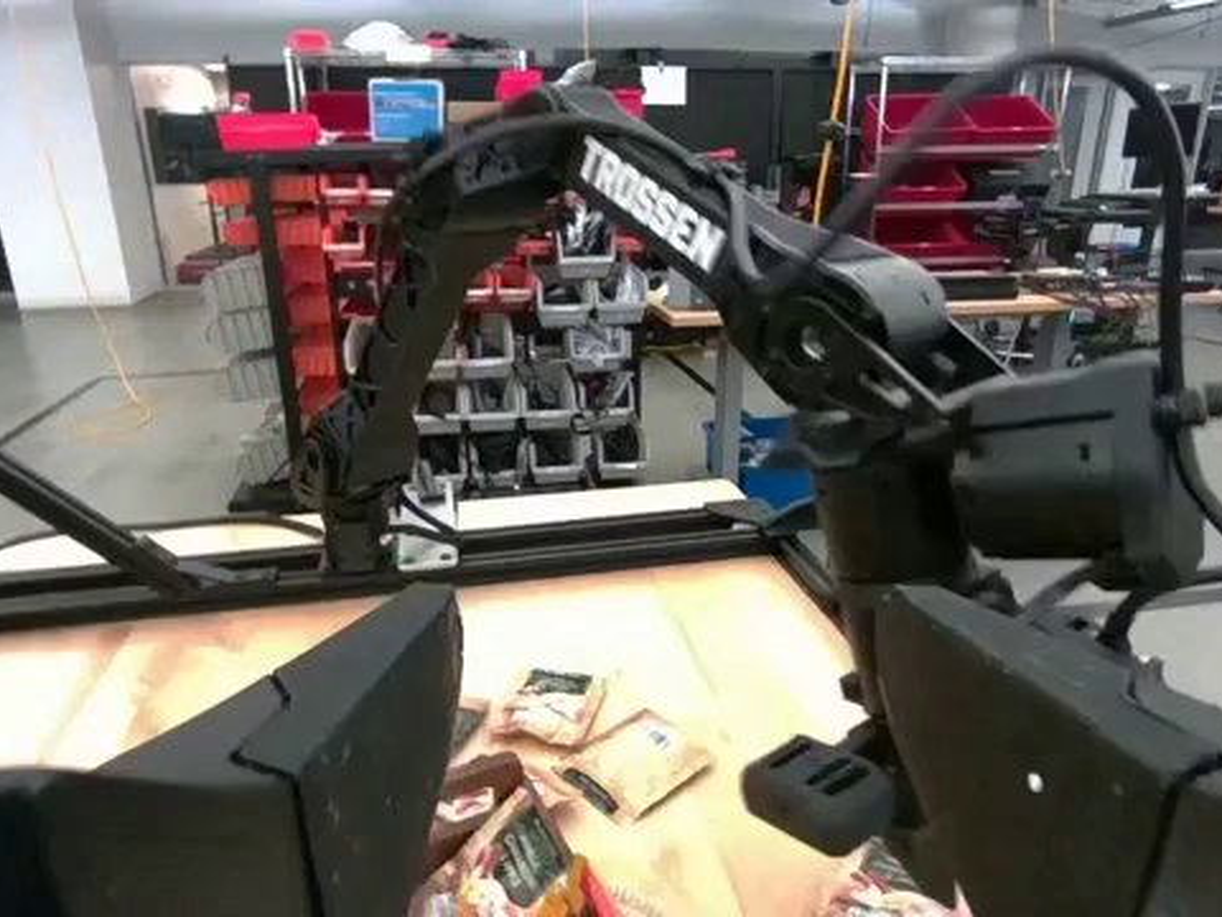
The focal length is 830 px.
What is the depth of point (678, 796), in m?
0.46
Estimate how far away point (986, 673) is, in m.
0.08
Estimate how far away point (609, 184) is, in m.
0.38
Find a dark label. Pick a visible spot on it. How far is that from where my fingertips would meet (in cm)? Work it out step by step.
Where the fingertips would meet: pixel (671, 602), depth ~ 10.9 cm
Dark label: pixel (530, 864), depth ~ 35.7 cm
Ahead = object depth - fingertip depth = 35.7 - 10.9 = 24.8 cm
Right of the fingertips ~ -3.7 cm
Down from the fingertips ~ 15.7 cm
Straight-line distance = sqrt(ahead**2 + right**2 + down**2) = sqrt(24.8**2 + (-3.7)**2 + 15.7**2) = 29.6 cm
